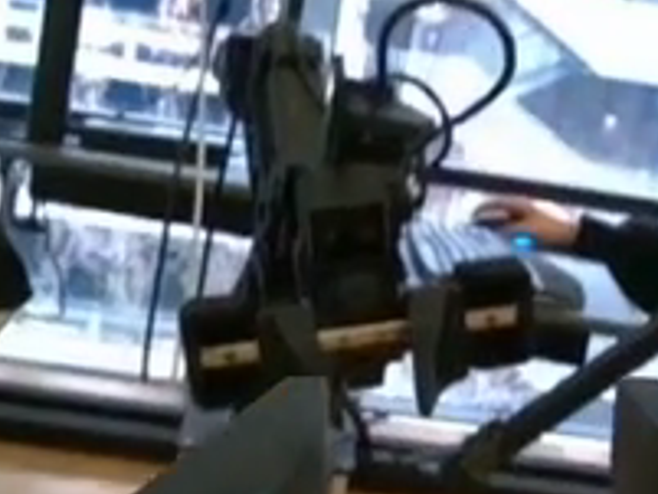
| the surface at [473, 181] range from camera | 141.2in |
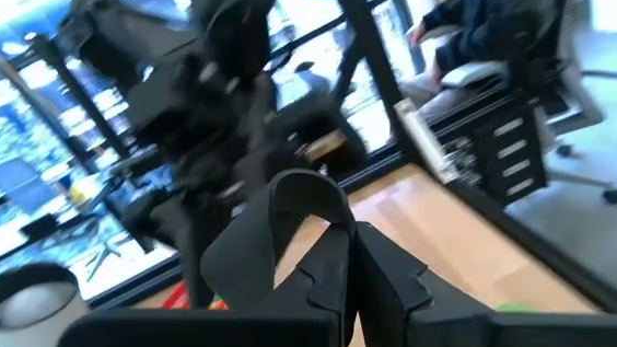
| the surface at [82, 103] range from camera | 43.0in |
